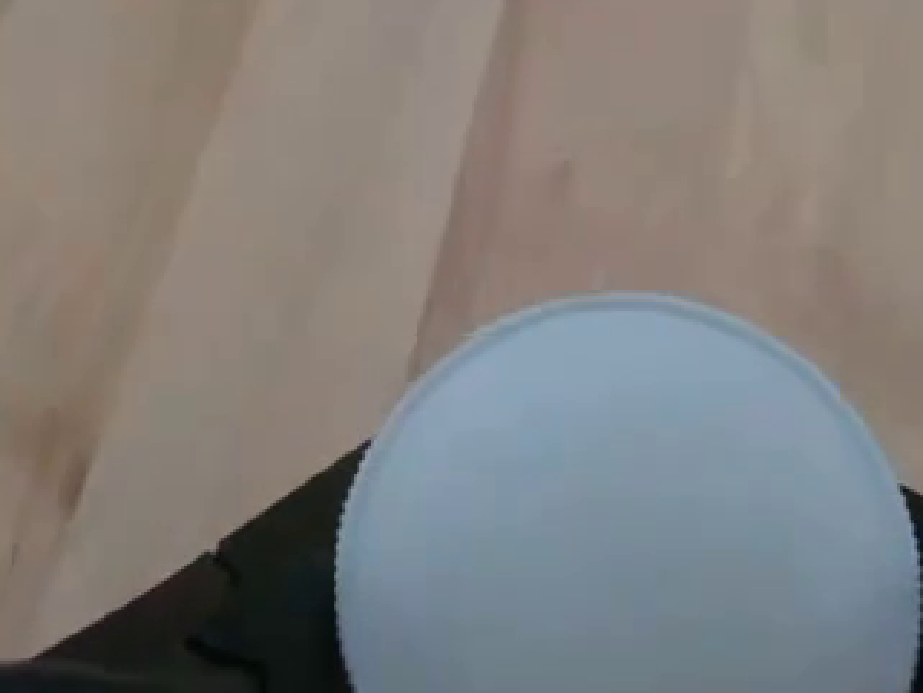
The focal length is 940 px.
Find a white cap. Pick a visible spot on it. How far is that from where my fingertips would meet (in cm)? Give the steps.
Where the fingertips would meet: at (601, 464), depth: about 10.9 cm
White cap: at (628, 562), depth: about 7.2 cm
Forward = object depth - fingertip depth = 7.2 - 10.9 = -3.7 cm
Right of the fingertips: about -0.1 cm
Down from the fingertips: about 0.1 cm
Total distance = sqrt(forward^2 + right^2 + down^2) = sqrt((-3.7)^2 + (-0.1)^2 + 0.1^2) = 3.7 cm
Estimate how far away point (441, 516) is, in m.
0.074
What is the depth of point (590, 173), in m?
0.172
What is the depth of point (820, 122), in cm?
17.4
